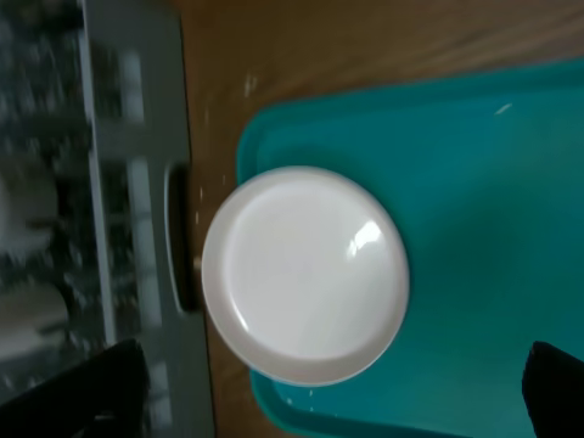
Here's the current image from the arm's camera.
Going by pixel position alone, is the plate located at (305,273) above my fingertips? yes
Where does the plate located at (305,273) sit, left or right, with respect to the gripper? left
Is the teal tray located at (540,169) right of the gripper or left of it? right
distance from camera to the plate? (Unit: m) 0.358
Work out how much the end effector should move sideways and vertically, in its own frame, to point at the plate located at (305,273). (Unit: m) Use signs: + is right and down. -0.027, 0.124
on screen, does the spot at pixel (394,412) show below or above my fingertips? below
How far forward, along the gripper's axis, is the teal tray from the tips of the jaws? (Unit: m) 0.208
